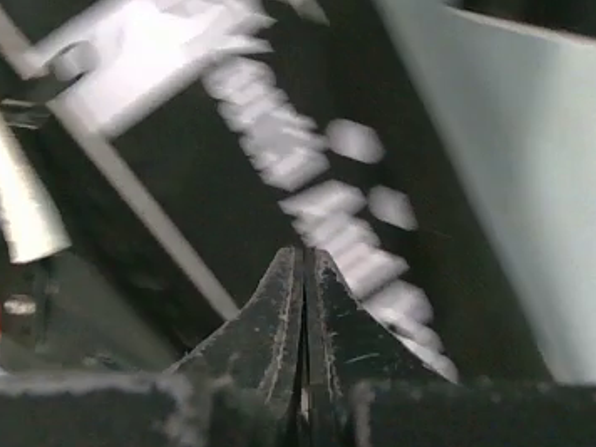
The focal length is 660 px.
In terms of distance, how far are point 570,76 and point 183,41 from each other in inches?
5.63

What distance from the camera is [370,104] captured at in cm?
22.9

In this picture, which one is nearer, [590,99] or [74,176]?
[74,176]

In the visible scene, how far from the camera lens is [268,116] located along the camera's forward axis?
0.703 feet

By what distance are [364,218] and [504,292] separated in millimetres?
76

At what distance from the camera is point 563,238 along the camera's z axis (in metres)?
0.257

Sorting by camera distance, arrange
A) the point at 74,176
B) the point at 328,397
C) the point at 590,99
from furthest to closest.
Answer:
the point at 590,99 → the point at 74,176 → the point at 328,397

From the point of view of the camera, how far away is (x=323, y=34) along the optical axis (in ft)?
0.724

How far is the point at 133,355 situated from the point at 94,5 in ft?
0.816

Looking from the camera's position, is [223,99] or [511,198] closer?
[223,99]

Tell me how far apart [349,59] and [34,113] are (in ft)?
0.342

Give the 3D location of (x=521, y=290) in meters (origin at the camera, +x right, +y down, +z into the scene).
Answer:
(0.093, 0.028, 0.271)

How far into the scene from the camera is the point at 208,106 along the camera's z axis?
20.9cm

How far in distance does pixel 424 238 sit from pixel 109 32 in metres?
0.128

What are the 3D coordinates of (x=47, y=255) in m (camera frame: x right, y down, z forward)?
(-0.156, 0.020, 0.413)

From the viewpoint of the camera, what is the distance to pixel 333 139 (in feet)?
0.727

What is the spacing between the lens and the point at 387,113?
0.233 meters

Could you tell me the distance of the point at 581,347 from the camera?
26.5 cm

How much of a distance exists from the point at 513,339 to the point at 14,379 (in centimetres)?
25.0

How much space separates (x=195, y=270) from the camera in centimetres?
21.5

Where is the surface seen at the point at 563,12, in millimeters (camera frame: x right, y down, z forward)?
(76, -61, 183)

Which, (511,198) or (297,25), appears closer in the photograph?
(297,25)

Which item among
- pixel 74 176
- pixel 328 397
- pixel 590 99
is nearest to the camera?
pixel 328 397
